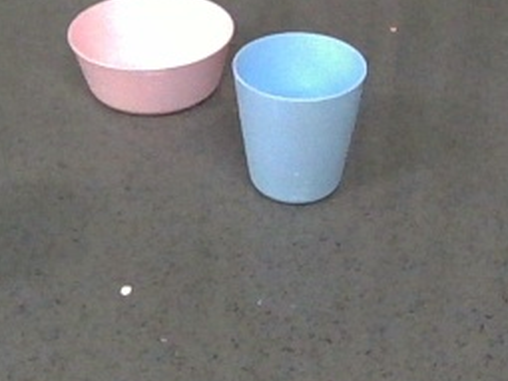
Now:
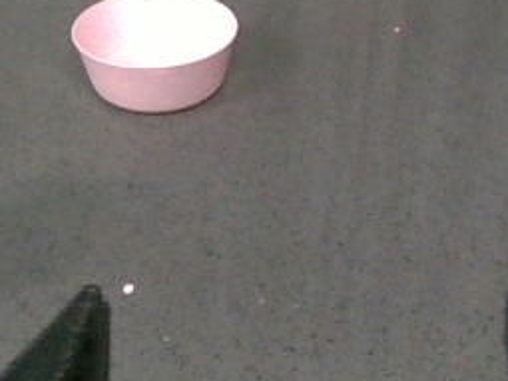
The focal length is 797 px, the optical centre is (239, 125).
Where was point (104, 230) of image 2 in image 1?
[102, 232]
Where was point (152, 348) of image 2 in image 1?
[150, 349]
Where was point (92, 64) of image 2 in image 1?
[89, 67]
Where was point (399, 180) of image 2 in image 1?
[396, 180]
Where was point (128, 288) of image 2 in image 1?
[126, 289]
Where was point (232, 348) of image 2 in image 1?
[229, 348]
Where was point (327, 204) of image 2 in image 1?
[324, 204]
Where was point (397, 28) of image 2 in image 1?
[393, 28]
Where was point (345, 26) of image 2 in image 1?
[342, 27]
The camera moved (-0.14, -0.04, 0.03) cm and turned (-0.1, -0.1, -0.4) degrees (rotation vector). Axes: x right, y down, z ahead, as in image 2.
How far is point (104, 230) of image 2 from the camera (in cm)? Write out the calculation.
In image 1: (102, 232)
Lens distortion: small
Corrected for the turn = (102, 232) rotated by (0.1, 0.1, 0.4) degrees = (103, 230)
Parallax in x = 103 − 104 = -1 px, too small to triangulate
Depth by eye ≈ 45.4 cm
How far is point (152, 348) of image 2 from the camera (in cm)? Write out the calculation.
In image 1: (150, 349)
Lens distortion: small
Corrected for the turn = (150, 349) rotated by (0.1, 0.1, 0.4) degrees = (150, 347)
Parallax in x = 150 − 152 = -2 px, too small to triangulate
Depth by eye ≈ 38.3 cm
